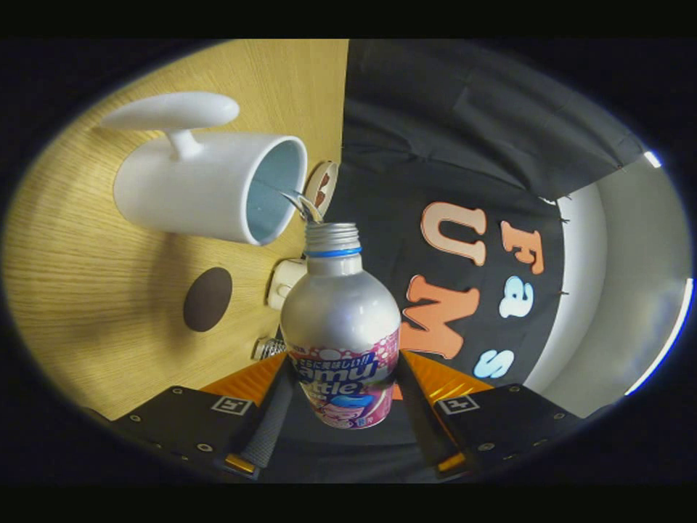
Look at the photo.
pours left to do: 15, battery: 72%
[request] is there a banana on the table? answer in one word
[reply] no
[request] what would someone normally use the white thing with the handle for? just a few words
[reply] drinking hot drinks
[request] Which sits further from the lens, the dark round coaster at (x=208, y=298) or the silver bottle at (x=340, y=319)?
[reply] The dark round coaster
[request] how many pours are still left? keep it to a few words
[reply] 15 pours
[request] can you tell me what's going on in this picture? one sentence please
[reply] a gripper is holding a silver bottle with a pink label near a white mug on a wooden table, with colorful letters on a black backdrop behind.
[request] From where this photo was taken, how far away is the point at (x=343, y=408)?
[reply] 11 cm
